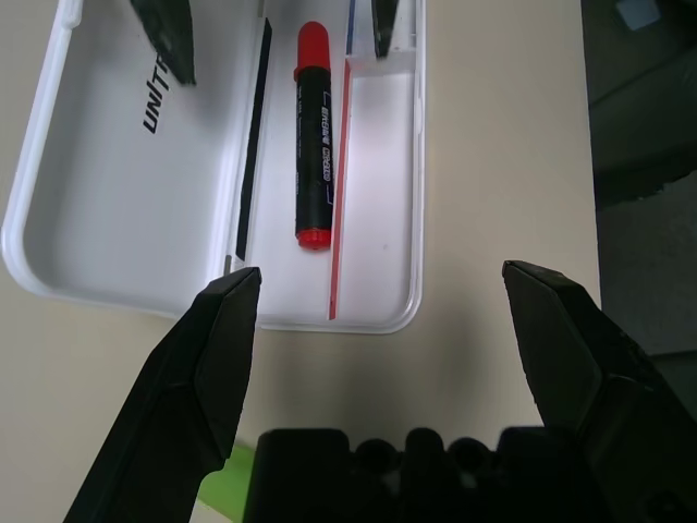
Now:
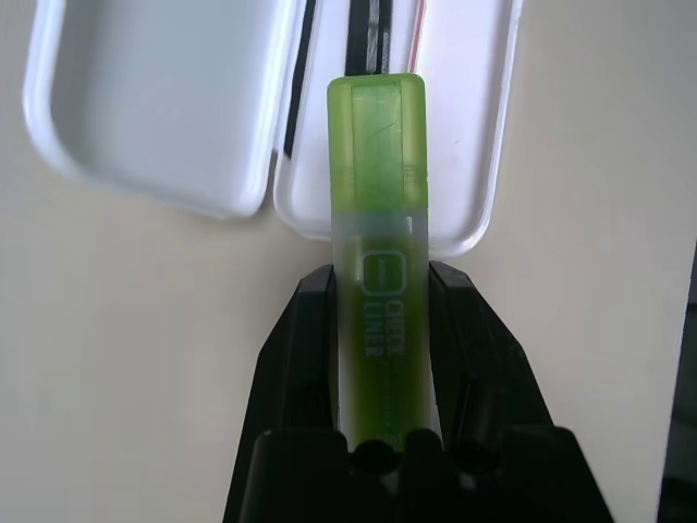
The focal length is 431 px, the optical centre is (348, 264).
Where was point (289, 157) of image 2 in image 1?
[242, 259]
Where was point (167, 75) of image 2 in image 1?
[128, 204]
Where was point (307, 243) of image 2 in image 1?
[263, 335]
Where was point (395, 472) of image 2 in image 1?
on the gripper
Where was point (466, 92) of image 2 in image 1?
[388, 192]
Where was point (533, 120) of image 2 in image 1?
[446, 210]
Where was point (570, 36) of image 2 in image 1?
[467, 141]
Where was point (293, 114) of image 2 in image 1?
[244, 223]
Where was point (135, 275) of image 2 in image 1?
[104, 380]
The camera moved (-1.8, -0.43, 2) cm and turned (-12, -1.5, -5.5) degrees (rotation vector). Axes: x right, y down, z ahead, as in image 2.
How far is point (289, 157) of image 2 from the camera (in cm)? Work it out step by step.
In image 1: (242, 259)
Lens distortion: small
Corrected for the turn = (242, 259) rotated by (12, 1.5, 5.5) degrees = (257, 158)
Disparity in x = 257 - 289 = -32 px
Pixels from centre = 257 - 348 = -91 px
Depth = (focal length * move right - pixels from centre * move ahead) / disparity = (431 * (-1.8) - (-91) * 2) / (-32) = (-775.8 - (-182)) / (-32) = -593.8 / (-32) = 18.6 cm
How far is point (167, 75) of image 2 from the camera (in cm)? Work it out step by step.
In image 1: (128, 204)
Lens distortion: small
Corrected for the turn = (128, 204) rotated by (12, 1.5, 5.5) degrees = (141, 88)
Disparity in x = 141 - 167 = -26 px
Pixels from centre = 141 - 348 = -207 px
Depth = (focal length * move right - pixels from centre * move ahead) / disparity = (431 * (-1.8) - (-207) * 2) / (-26) = (-775.8 - (-414)) / (-26) = -361.8 / (-26) = 13.9 cm
